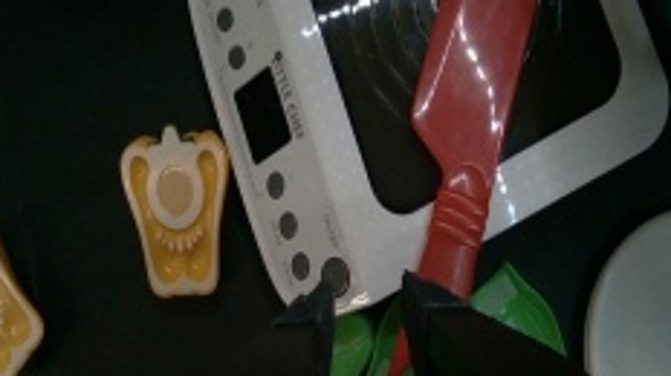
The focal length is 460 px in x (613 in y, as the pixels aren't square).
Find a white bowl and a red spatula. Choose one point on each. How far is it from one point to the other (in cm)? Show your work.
White bowl: at (652, 313), depth ≈ 20.5 cm
Red spatula: at (472, 67), depth ≈ 18.6 cm
Offset in the image plane ≈ 11.7 cm
Depth offset = 20.5 − 18.6 = 1.9 cm
Straight-line distance = √(offset in the image plane² + depth offset²) = √(11.7² + 1.9²) = 11.9 cm
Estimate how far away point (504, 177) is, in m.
0.187
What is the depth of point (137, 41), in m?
0.230
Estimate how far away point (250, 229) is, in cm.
21.9
